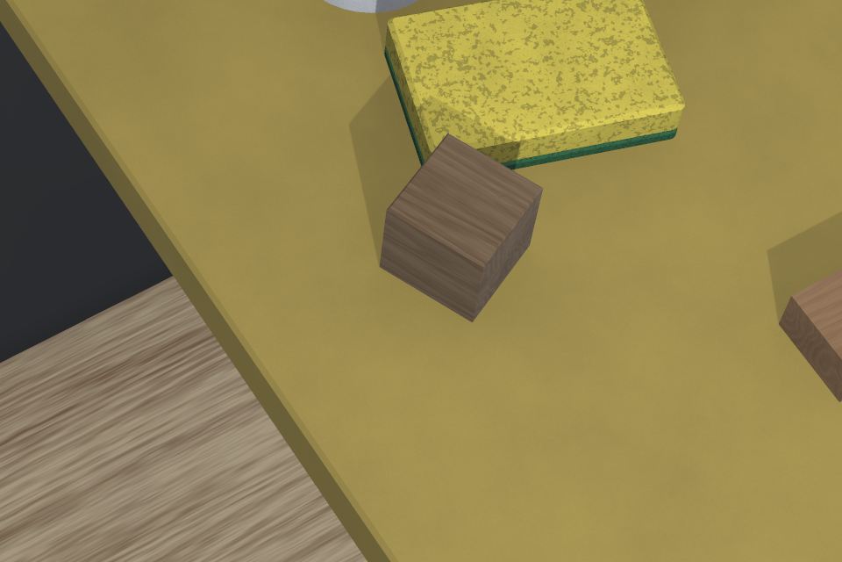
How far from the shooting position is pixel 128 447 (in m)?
1.534

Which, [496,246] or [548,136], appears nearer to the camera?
[496,246]

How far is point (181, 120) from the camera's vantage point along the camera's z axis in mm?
875

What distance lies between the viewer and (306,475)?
1534mm

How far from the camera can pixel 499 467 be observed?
0.806 meters

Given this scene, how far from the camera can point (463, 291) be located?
822mm

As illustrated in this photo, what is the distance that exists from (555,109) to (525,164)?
0.088ft

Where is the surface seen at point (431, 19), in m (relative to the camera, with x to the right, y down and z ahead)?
(0.004, -0.108, 0.881)

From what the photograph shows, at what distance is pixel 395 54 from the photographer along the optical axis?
0.878 metres

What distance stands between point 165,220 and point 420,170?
0.108 meters

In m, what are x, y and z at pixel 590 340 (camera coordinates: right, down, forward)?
(0.067, 0.023, 0.837)

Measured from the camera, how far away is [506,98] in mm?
864

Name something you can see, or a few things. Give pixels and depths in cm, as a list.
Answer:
- sponge (533, 78): 87.0 cm

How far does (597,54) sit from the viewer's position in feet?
2.884

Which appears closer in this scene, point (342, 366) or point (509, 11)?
point (342, 366)

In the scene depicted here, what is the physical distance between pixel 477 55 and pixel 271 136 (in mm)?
91

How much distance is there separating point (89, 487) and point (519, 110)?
0.742m

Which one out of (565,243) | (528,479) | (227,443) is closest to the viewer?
(528,479)
